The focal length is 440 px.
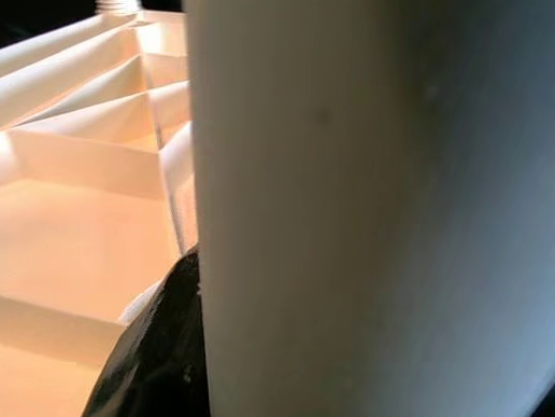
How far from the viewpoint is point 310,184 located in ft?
0.152

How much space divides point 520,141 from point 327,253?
23mm

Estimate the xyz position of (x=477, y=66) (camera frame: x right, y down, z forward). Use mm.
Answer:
(18, -13, 38)

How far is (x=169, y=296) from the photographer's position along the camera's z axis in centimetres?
6.8

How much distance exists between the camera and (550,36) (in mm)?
37

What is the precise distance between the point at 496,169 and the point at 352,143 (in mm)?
15

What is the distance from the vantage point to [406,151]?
0.042 m

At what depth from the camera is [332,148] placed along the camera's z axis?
4.4cm

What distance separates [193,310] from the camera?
6.6 centimetres

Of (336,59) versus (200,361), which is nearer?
(336,59)

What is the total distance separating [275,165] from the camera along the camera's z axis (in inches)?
1.86

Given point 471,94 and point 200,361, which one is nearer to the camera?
point 471,94

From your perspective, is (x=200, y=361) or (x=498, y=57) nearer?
(x=498, y=57)

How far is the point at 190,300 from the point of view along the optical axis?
68mm

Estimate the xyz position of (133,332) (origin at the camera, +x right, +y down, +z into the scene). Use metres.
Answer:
(-0.022, 0.019, 0.066)

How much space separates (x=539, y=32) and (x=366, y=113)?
0.63 inches

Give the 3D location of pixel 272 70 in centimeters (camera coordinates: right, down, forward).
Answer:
(-0.1, -1.4, 4.3)

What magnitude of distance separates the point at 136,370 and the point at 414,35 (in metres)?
0.054

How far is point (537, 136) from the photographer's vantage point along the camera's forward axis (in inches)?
1.61

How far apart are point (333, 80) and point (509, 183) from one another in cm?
2.1
